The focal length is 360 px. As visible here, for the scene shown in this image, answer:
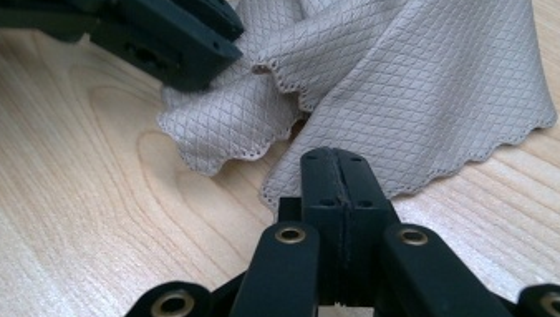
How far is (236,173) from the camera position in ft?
0.391

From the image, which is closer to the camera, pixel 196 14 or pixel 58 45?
pixel 196 14

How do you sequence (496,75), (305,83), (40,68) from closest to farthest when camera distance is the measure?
(305,83) < (496,75) < (40,68)

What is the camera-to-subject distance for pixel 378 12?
0.334 feet

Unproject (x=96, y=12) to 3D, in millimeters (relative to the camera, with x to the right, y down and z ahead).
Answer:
(-49, -39, 100)

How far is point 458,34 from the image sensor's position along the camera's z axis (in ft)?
0.364

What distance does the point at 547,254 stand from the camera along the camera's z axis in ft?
0.333

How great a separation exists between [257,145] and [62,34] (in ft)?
0.200

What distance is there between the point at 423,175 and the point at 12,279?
125mm

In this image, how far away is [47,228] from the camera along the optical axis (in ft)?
0.371

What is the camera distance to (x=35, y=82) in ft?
0.464

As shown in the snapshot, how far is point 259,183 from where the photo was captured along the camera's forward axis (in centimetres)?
11.6

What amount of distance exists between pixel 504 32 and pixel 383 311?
0.334ft

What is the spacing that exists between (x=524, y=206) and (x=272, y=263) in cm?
9.4

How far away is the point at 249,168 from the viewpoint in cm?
12.0

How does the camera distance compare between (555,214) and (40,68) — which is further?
(40,68)

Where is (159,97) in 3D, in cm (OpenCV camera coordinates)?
(-4.4, -2.2, 13.6)

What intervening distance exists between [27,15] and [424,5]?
10.7cm

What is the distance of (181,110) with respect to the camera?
0.330 ft

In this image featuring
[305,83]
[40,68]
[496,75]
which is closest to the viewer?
[305,83]

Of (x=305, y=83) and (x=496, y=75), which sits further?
(x=496, y=75)

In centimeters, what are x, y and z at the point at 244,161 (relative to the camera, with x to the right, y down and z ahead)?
(-1.2, 0.1, 12.1)

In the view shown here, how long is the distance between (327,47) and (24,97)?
0.381ft
